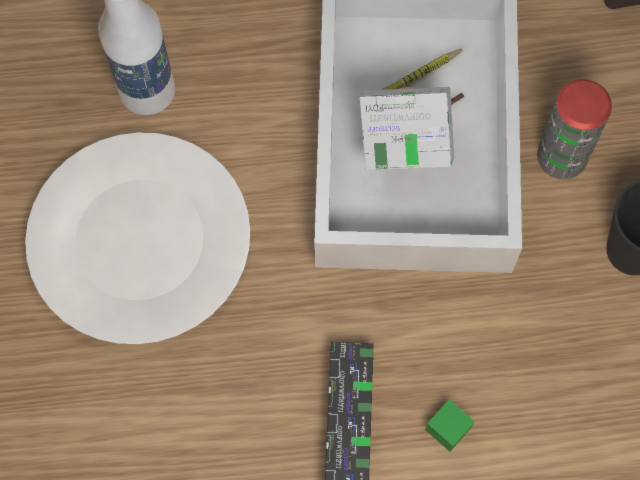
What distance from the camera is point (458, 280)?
1.351 meters

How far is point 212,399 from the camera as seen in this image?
1312 millimetres

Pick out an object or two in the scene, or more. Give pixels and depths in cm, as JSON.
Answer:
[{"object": "plate", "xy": [137, 238], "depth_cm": 136.4}, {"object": "cube", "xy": [449, 425], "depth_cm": 126.9}]

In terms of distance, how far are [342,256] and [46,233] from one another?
304 millimetres

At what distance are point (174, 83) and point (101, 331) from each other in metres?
0.284

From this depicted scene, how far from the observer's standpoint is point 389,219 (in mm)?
1370

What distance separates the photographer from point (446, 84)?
1.421 meters

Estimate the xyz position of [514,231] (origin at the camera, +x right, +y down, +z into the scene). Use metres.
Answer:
(0.188, -0.008, 1.289)

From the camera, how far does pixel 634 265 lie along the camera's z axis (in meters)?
1.310

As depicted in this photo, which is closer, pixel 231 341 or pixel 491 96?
pixel 231 341

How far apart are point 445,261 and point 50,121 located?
1.460 ft

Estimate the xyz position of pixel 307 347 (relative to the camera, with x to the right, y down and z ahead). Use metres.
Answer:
(-0.012, 0.107, 1.329)

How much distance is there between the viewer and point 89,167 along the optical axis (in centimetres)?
138.2

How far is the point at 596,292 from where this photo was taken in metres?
1.346

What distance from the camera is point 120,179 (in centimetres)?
138.4

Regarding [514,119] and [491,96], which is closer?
[514,119]

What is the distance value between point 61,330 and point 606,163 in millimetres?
587
